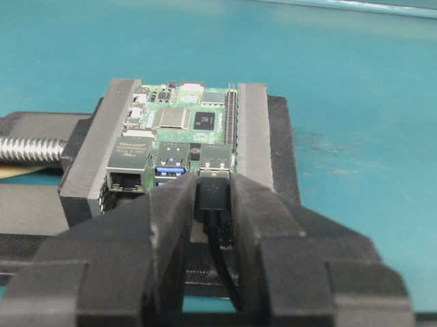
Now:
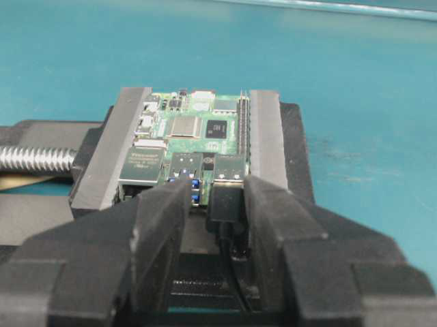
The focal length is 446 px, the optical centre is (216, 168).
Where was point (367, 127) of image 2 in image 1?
[355, 121]
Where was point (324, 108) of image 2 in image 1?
[314, 102]
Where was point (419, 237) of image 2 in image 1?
[401, 229]
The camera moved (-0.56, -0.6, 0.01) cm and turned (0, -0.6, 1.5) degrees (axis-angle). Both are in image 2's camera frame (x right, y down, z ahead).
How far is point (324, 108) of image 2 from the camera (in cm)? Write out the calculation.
Match in image 1: (314, 102)
Lens distortion: small
Corrected for the turn = (314, 102) rotated by (0, 0.6, -1.5) degrees = (317, 99)
Shift in y = 99 − 108 = -9 px, too small to triangulate
Estimated depth ≈ 31.9 cm
